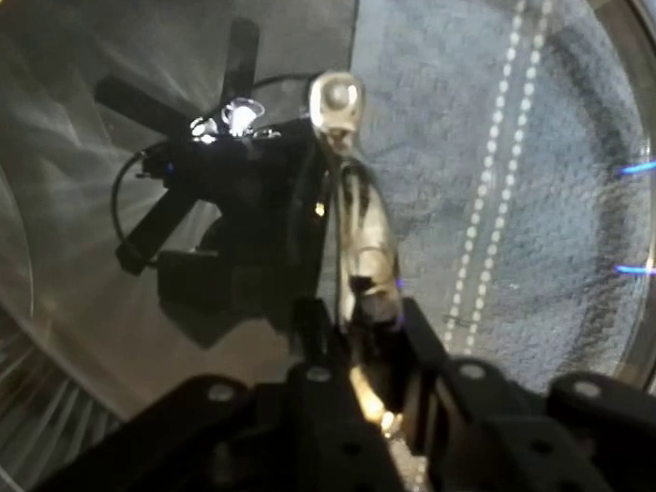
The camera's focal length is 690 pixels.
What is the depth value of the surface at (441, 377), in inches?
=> The depth is 5.3 in.
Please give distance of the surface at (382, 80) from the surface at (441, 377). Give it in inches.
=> Looks like 6.4 in.
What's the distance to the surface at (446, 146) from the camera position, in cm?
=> It's about 27.6 cm away.
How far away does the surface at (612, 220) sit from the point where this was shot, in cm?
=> Depth: 28.0 cm.
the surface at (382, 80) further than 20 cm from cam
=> yes
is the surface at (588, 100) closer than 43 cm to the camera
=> yes
